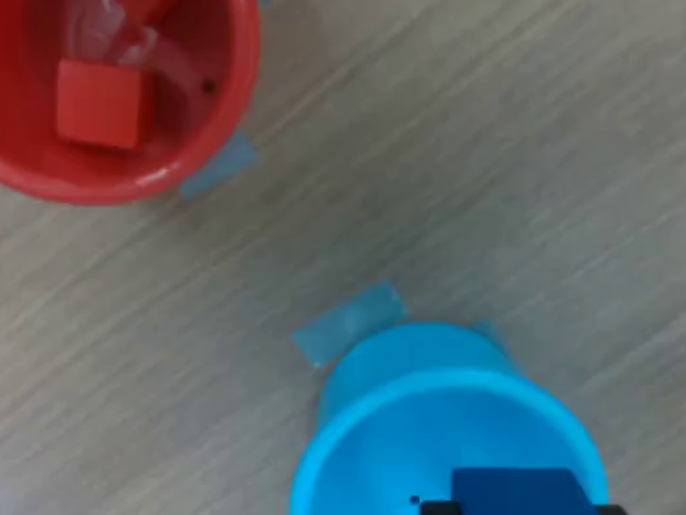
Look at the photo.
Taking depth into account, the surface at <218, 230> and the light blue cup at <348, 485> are 11.1 centimetres apart.
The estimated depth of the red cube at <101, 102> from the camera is 25.6 centimetres.
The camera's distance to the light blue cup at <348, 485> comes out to 30.9 centimetres.
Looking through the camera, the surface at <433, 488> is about 32.2 centimetres away.
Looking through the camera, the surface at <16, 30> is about 27.0 centimetres away.
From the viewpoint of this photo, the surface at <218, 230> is 30.0 centimetres away.
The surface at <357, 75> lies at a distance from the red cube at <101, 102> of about 8.9 centimetres.
